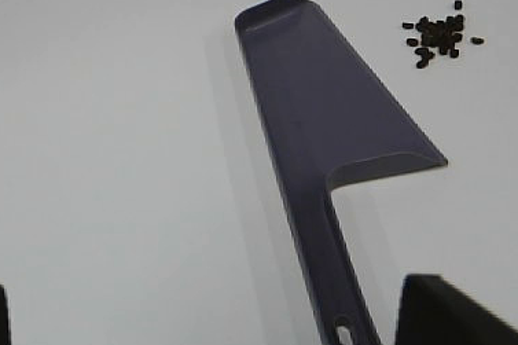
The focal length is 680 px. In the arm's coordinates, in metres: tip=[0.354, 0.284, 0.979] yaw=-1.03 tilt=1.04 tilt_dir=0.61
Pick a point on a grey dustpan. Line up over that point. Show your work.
Grey dustpan: at (334, 112)
Spot straight below the gripper: below the image
Error right in the image ≈ 0.073 m
Error up in the image ≈ 0.272 m
Image right, in the arm's axes = (cos(yaw), sin(yaw)) = (cos(-1.03), sin(-1.03)) = (0.515, -0.857)
Image up, in the arm's axes = (-sin(yaw), cos(yaw)) = (0.857, 0.515)
Move = error right × image right + error up × image up = 0.073 × (0.515, -0.857) + 0.272 × (0.857, 0.515) = (0.271, 0.078) m
Goal = tip + move = (0.354, 0.284) + (0.271, 0.078) = (0.625, 0.362) m
Length of the move = √(0.271² + 0.078²) = 0.282 m
Lined up already (within 0.02 m)? 0.282 ≥ 0.02, so no
